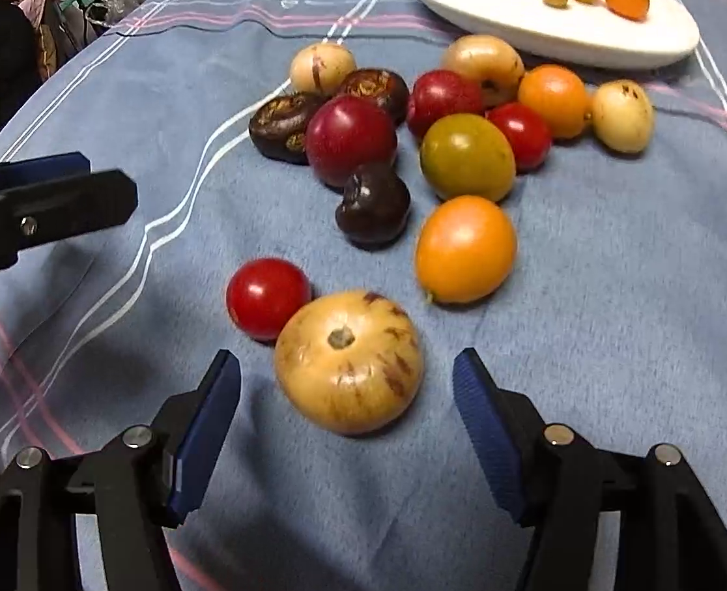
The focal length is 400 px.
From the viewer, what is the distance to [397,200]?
0.152 meters

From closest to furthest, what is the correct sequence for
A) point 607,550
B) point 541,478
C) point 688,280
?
1. point 541,478
2. point 607,550
3. point 688,280

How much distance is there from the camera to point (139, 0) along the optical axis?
87.4 centimetres

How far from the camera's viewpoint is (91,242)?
19.0cm

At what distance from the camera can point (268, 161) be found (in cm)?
19.5

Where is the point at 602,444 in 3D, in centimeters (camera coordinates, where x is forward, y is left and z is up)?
(11.1, -8.0, -5.2)

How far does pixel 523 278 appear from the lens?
145mm

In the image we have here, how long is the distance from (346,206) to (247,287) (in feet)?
0.164

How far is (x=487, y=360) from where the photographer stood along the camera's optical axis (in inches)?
5.22

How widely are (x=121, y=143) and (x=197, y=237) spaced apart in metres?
0.135

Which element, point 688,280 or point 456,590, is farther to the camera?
point 688,280

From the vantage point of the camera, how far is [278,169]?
192mm

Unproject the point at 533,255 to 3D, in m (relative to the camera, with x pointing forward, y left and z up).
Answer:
(0.150, -0.068, 0.015)

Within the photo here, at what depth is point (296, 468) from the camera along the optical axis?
0.123 meters

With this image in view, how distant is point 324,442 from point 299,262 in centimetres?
7.4

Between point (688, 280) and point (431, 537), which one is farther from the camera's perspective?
point (688, 280)

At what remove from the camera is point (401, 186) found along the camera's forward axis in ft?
0.509

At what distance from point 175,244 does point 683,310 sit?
23.1 centimetres

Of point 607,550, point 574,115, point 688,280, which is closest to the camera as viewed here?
point 607,550

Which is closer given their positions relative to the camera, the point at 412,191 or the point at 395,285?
the point at 395,285

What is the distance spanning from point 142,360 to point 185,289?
0.037 metres

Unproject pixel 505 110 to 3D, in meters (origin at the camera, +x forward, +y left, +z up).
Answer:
(0.162, -0.066, 0.083)

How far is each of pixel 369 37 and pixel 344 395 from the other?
260 mm
